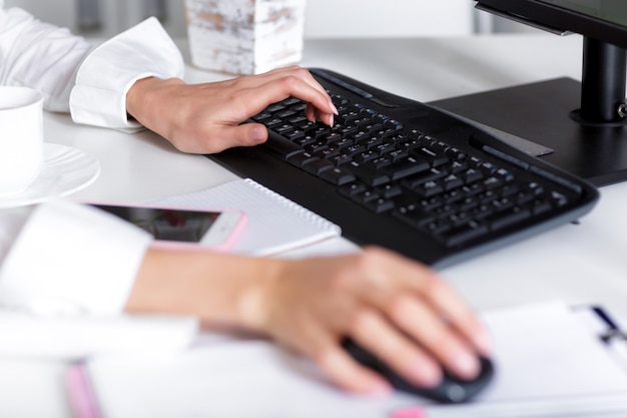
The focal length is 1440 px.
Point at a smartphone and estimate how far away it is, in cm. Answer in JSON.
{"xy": [182, 224], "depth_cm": 116.0}
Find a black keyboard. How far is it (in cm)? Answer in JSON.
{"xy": [408, 174], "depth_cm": 122.9}
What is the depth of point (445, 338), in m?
0.940
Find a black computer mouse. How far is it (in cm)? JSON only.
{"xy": [435, 393], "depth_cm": 94.0}
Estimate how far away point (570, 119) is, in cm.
145.7
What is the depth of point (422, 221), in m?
1.140
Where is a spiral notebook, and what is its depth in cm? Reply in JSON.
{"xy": [261, 217], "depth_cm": 120.2}
